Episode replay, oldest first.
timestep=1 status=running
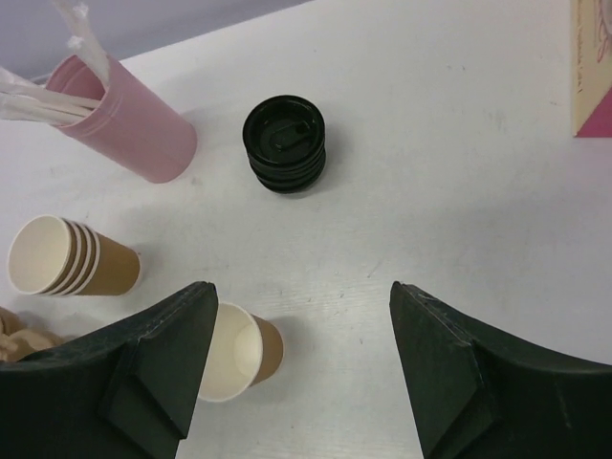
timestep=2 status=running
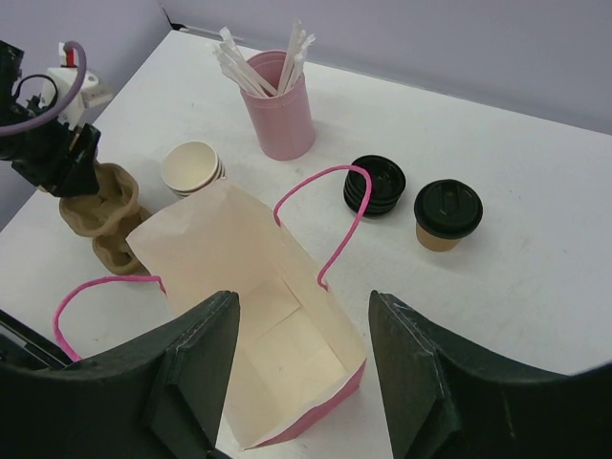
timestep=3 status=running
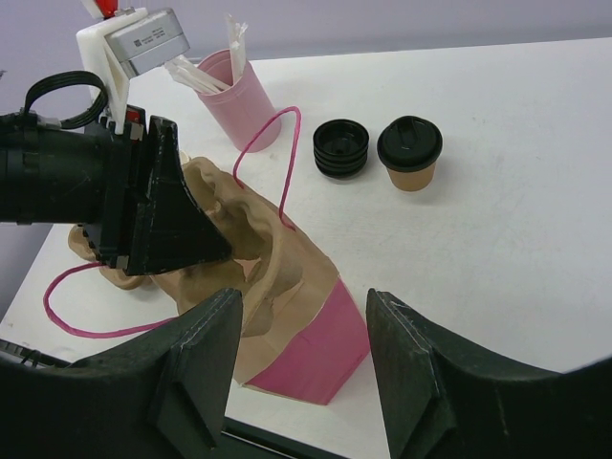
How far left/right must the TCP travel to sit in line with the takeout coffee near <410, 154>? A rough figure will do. 15 centimeters right
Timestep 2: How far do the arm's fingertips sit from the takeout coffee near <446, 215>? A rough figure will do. 39 centimeters
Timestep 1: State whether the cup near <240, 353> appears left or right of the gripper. left
